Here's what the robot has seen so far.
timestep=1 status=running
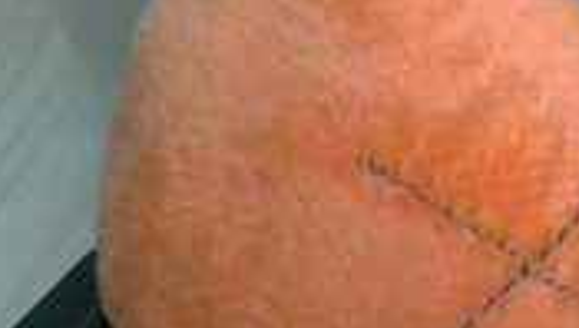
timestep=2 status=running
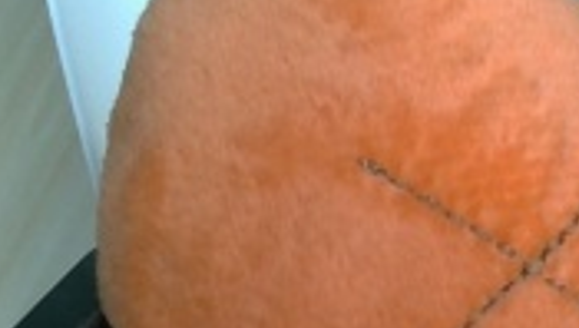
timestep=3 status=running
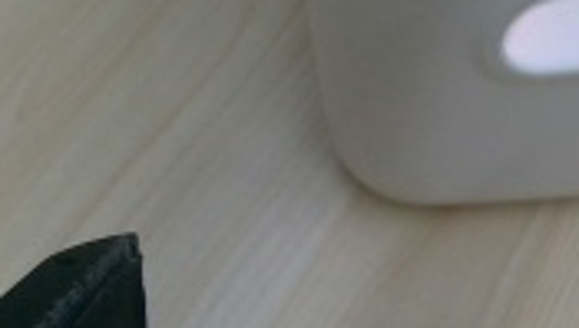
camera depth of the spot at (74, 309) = 3.2 in
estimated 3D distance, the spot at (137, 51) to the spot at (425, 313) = 6.2 in
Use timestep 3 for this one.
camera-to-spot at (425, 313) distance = 9.2 in
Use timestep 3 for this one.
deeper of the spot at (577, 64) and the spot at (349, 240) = the spot at (349, 240)
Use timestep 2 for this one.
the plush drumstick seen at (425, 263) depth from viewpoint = 2.5 in
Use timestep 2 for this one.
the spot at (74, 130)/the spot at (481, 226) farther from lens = the spot at (74, 130)
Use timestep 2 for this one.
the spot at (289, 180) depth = 2.6 in
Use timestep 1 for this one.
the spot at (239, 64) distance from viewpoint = 2.8 in
